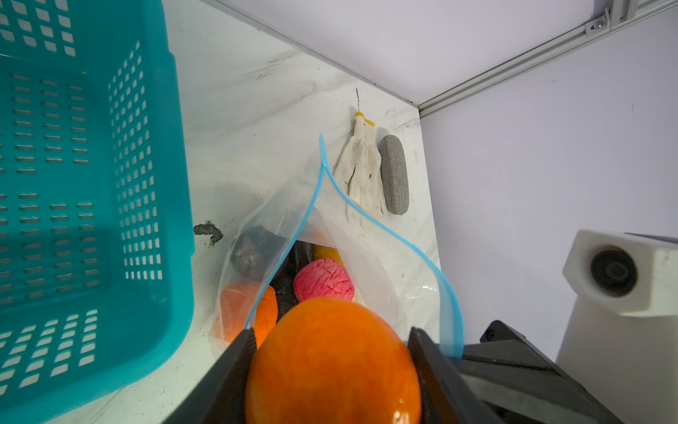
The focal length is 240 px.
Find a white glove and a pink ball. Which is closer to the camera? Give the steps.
White glove: pixel (361, 172), depth ≈ 45.4 cm
Pink ball: pixel (323, 281), depth ≈ 25.9 cm
Compare the depths: 25.9 < 45.4
Closer to the camera: pink ball
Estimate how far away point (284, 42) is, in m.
0.384
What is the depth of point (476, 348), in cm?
12.5
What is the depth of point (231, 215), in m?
0.292
